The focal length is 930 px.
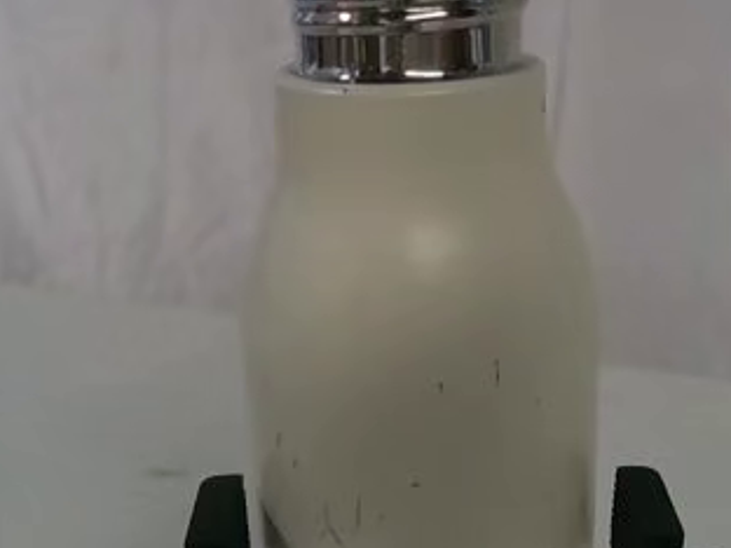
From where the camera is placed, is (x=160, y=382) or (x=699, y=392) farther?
(x=160, y=382)

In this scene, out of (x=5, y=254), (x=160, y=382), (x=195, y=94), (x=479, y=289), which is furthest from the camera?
(x=5, y=254)

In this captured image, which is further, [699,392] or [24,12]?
[24,12]

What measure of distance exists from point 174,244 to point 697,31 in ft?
1.269

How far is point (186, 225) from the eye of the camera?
0.664 meters

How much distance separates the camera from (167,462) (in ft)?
1.444

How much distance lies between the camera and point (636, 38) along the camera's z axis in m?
0.487

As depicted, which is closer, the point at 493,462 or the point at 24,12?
the point at 493,462

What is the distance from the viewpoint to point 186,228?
2.180ft

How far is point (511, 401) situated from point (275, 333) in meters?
0.043

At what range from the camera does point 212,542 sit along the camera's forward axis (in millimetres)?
158

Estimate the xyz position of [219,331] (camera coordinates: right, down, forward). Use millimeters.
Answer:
(-90, 35, 581)

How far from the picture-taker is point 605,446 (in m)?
0.432

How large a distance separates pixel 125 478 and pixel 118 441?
36 mm

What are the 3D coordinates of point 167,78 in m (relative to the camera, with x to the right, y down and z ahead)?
(-0.135, -0.134, 0.625)

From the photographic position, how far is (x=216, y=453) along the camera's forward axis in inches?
17.49

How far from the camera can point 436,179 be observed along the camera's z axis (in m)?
0.145

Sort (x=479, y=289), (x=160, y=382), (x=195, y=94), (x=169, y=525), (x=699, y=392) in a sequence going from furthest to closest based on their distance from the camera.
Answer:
(x=195, y=94), (x=160, y=382), (x=699, y=392), (x=169, y=525), (x=479, y=289)

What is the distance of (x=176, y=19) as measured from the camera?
0.606 metres

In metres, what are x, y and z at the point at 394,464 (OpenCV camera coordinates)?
(0.005, 0.030, 0.150)

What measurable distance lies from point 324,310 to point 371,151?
0.026 m

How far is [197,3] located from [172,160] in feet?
0.371

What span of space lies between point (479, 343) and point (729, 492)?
292 millimetres
